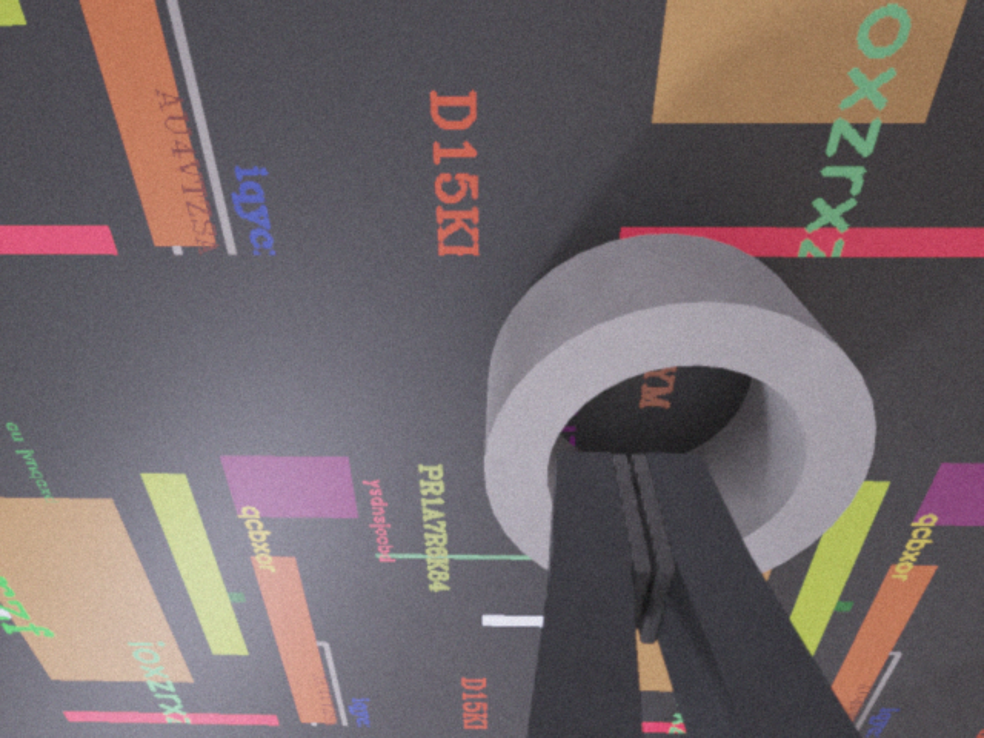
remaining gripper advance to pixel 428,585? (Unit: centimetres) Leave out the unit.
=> 10.0
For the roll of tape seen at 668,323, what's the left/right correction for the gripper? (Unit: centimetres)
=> right by 2.1
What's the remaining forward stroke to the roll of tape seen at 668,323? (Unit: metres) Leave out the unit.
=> 0.060
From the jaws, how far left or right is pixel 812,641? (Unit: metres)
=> right by 0.131
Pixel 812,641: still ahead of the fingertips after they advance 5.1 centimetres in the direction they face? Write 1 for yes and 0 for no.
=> 1
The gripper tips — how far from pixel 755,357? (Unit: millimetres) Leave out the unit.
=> 76
